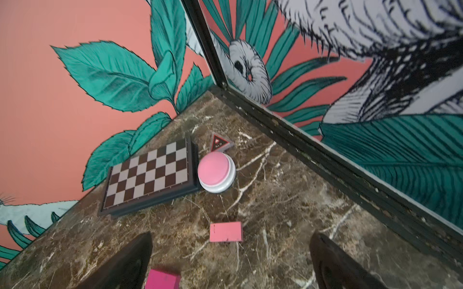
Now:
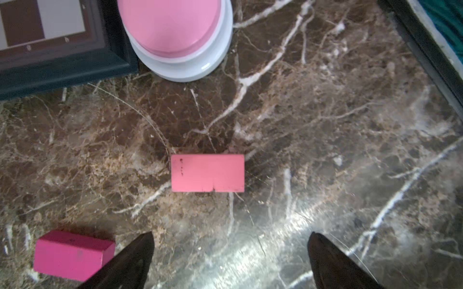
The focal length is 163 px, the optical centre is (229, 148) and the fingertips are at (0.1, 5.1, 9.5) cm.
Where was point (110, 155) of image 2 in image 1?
[185, 227]
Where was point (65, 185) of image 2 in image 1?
[164, 243]
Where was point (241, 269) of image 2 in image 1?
out of view
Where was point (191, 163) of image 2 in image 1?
[218, 227]
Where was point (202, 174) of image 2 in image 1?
[223, 231]
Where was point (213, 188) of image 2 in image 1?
[227, 238]
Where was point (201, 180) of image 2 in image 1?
[222, 234]
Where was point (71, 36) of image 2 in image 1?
[183, 182]
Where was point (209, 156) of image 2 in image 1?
[226, 223]
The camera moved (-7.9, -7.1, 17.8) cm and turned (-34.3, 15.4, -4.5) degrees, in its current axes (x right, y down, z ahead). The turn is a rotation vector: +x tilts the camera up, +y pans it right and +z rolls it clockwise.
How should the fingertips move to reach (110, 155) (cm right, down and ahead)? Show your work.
Match in image 1: (185, 227)
Lens distortion: small, but non-square pixels can throw off triangulation
Estimated depth ~ 15.0 cm
Right of the camera = (x - centre x) * depth / focal length = (110 - 229) * 15.0 / 163 = -11.0 cm
Down from the camera = (y - centre y) * depth / focal length = (155 - 148) * 15.0 / 163 = 0.6 cm
From the fingertips = (right, down, depth) - fingertips = (-11.0, 0.6, 15.0) - (0.1, 5.1, 9.5) = (-11.1, -4.5, 5.5) cm
Would closing now pinch that exact spot? no
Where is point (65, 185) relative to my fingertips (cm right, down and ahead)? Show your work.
Match in image 1: (164, 243)
Lens distortion: small, but non-square pixels can throw off triangulation
Estimated depth ~ 15.2 cm
Right of the camera ~ -15.4 cm
Down from the camera ~ 3.2 cm
From the fingertips = (right, down, depth) - fingertips = (-15.4, 3.2, 15.2) - (0.1, 5.1, 9.5) = (-15.5, -1.9, 5.7) cm
Would closing now pinch that exact spot? no
